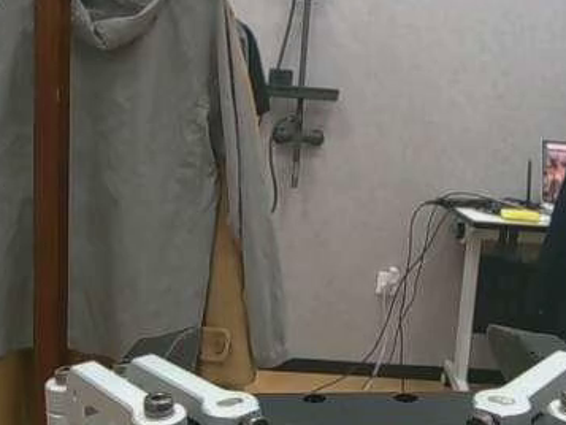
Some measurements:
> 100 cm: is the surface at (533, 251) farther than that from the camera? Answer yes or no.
yes
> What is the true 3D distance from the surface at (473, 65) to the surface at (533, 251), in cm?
Straight line: 77.7 cm.
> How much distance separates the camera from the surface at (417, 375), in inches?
96.4 in, roughly.
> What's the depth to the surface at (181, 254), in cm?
It's roughly 97.2 cm from the lens.
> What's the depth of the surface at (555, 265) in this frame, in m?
I'd estimate 1.622 m.
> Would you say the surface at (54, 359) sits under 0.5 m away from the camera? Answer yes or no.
no
